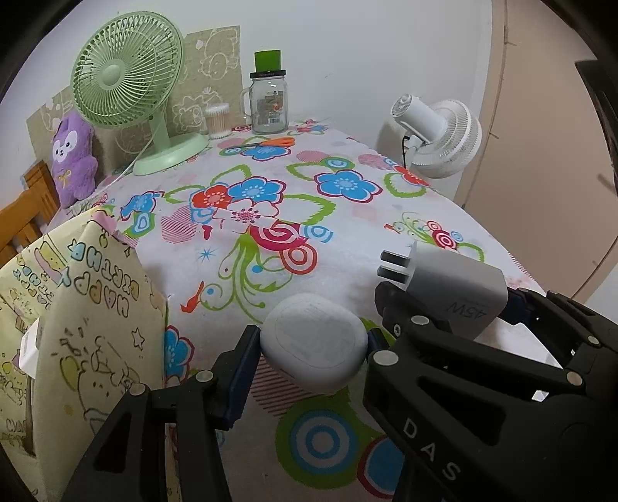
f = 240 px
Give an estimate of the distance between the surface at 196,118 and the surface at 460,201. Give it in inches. ~49.4 inches.
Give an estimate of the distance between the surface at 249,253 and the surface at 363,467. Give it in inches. ~7.1 inches.
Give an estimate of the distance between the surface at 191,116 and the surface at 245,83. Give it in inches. ~6.0 inches.
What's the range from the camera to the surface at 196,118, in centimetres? ~44.0 centimetres.
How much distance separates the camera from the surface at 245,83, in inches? ~16.8 inches.
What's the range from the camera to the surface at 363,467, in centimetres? ~9.5 centimetres.
